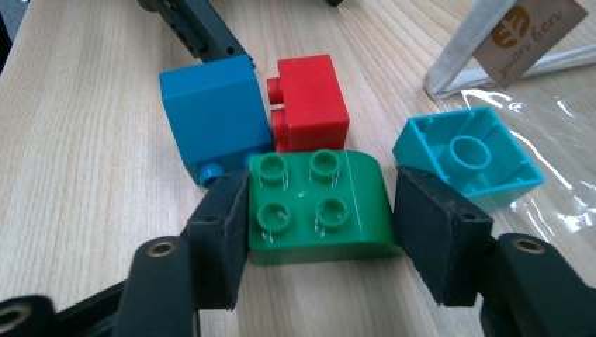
(1) Need depth of the teal brick at (468, 157) from the camera. Roughly is fine. Spell it out.
Solution: four inches
(2) Who is nearer to the camera, the red brick at (309, 103) or pixel (463, 260)?
Solution: pixel (463, 260)
(3) Depth check: which is nearer the camera, the green brick at (319, 204) or pixel (229, 157)?
Solution: the green brick at (319, 204)
(4) What's the camera's distance to pixel (281, 236)? Roughly is fine. Spell it out.
Solution: three inches
(5) So how far away from us is pixel (530, 98) in this picture? Roughly is fine. Spell it out.
Solution: five inches
(6) Could you estimate how far pixel (122, 211) is from the camera? Roughly is fine. Spell it out.
Solution: four inches
